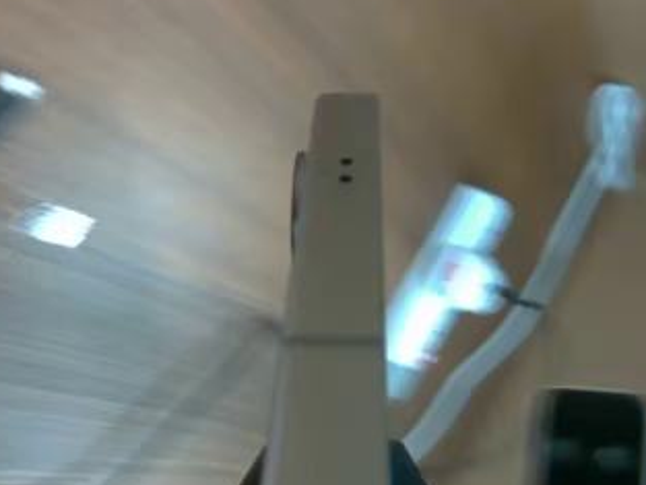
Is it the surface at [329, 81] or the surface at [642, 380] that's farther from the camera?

The surface at [642, 380]

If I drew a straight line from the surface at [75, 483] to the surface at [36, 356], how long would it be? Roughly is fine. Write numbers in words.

Four inches

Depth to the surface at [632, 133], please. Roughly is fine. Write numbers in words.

Thirty-two inches

